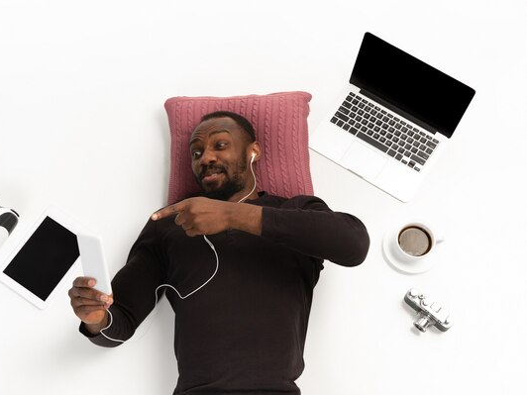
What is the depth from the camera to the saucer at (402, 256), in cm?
181.3
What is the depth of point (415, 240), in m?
1.81
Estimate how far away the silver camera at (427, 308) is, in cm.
172.1
